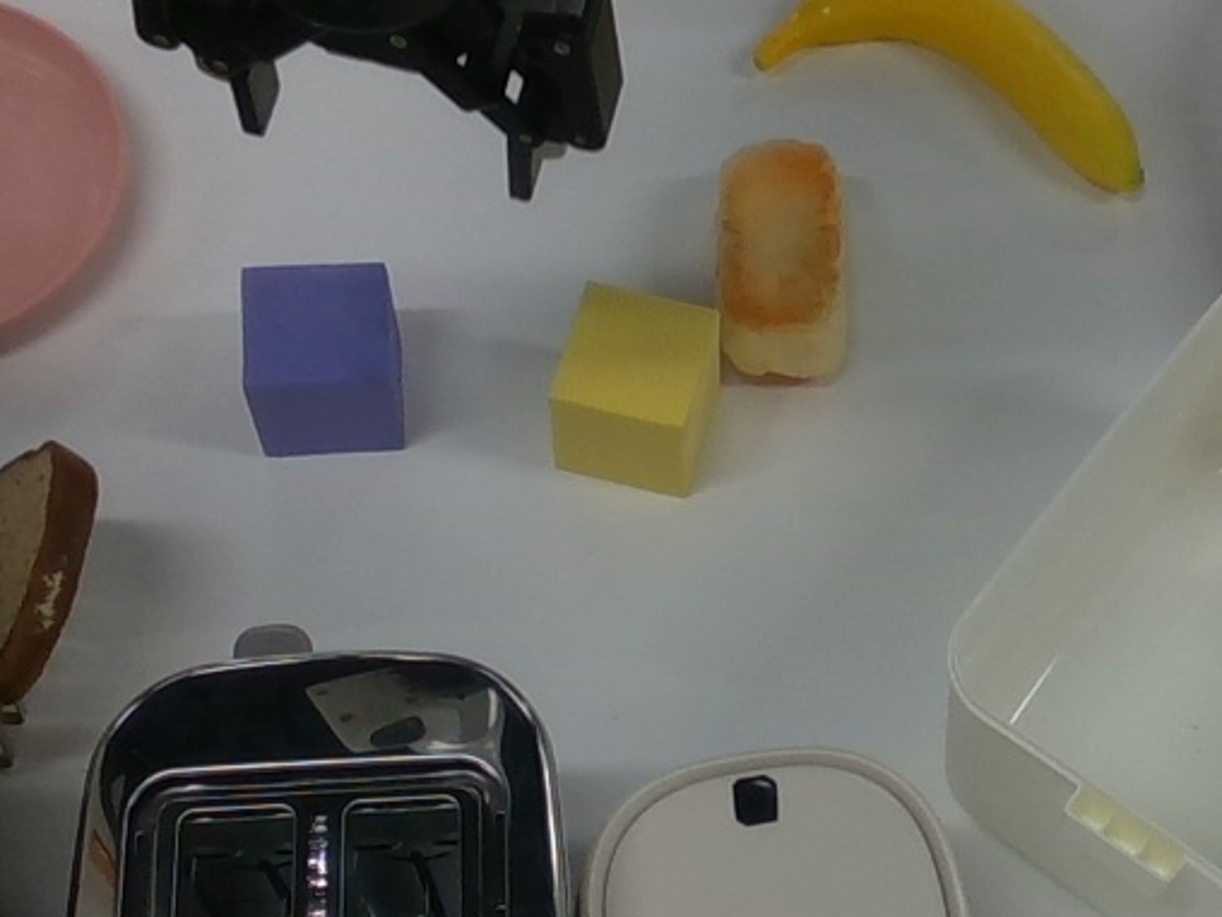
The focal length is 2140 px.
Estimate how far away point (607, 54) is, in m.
0.667
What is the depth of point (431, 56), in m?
0.647
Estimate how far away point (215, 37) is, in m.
0.678
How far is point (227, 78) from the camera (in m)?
0.705
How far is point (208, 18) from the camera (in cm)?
68.2
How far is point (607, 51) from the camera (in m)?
0.667
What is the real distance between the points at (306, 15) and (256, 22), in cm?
6.0
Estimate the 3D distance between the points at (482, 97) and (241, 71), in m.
0.089
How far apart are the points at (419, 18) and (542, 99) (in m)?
0.079
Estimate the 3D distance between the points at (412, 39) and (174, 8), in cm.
8.3
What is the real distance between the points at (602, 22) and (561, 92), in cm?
2.4
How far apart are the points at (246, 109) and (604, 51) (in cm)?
13.1
